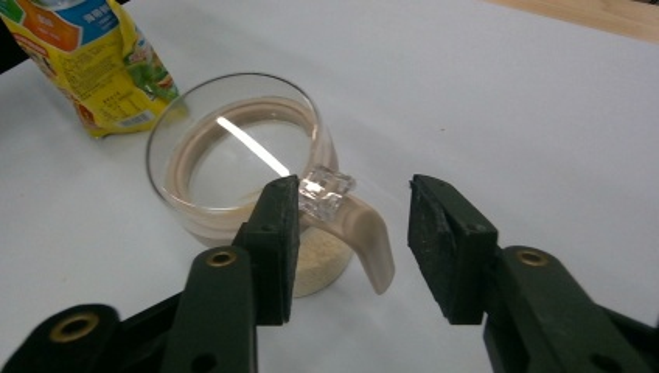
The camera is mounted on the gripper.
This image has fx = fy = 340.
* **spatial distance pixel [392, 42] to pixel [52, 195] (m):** 0.342
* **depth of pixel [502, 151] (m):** 0.237
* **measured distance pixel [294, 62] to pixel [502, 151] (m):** 0.211
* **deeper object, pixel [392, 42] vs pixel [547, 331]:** pixel [392, 42]
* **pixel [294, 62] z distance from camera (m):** 0.337
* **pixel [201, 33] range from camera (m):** 0.399
